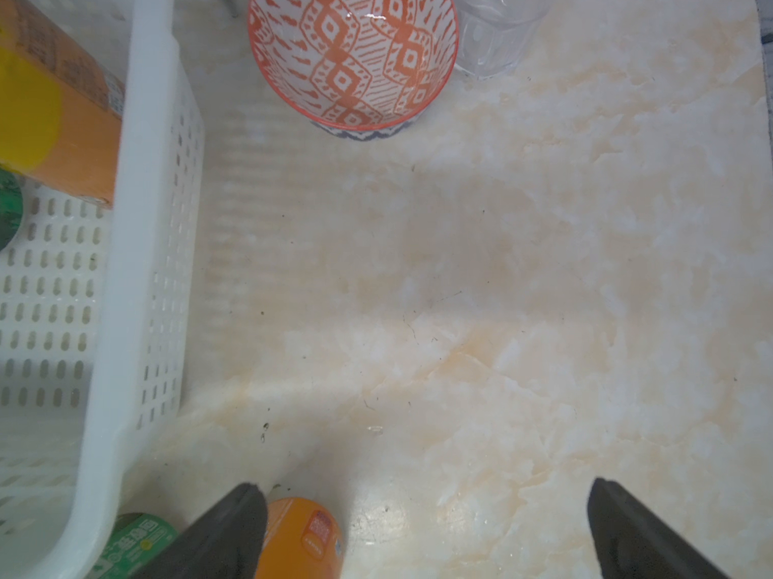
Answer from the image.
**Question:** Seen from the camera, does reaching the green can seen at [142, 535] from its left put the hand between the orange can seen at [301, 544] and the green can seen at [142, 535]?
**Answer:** no

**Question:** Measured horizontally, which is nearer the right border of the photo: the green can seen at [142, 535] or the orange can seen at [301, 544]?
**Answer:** the orange can

